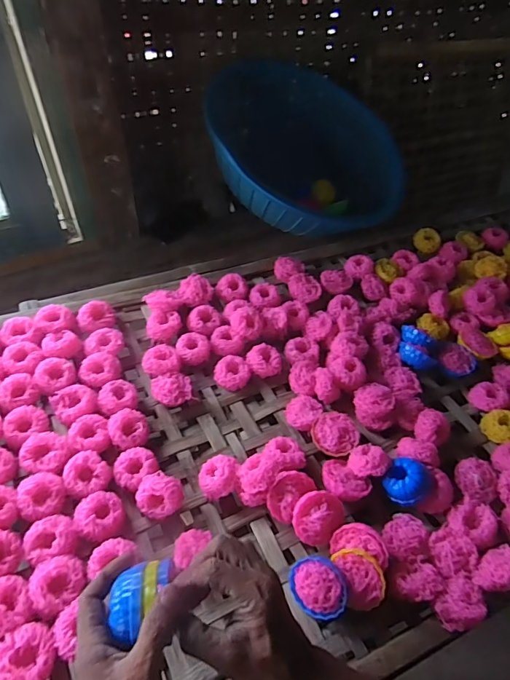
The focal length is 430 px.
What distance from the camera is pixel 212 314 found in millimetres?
695

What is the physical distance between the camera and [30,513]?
0.48 m

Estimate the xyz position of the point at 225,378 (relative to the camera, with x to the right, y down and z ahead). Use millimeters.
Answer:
(-43, 56, 627)

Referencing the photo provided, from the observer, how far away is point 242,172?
76.6 cm

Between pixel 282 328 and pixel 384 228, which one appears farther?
pixel 384 228

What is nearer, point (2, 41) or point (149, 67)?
point (2, 41)

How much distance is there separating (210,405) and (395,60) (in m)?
0.95

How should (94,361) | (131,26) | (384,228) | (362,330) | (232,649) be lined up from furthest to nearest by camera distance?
(384,228), (131,26), (362,330), (94,361), (232,649)

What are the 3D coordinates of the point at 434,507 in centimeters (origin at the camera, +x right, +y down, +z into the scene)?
(21.5, 20.1, 51.8)

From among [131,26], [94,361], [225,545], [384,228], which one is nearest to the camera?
[225,545]

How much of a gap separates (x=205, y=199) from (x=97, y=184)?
272 mm

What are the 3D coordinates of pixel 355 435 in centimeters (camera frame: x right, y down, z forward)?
(13.2, 12.5, 56.8)

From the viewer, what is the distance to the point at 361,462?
20.91 inches

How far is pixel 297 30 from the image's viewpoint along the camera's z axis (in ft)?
2.96

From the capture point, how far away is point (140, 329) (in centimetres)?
68.2

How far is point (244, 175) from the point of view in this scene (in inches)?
30.10

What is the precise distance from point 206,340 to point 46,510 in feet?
0.99

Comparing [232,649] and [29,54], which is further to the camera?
[29,54]

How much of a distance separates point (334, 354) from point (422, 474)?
0.703 ft

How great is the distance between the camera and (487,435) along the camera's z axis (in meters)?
0.59

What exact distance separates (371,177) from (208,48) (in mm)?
414

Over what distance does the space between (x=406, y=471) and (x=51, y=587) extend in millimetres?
408

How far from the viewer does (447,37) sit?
1.06m
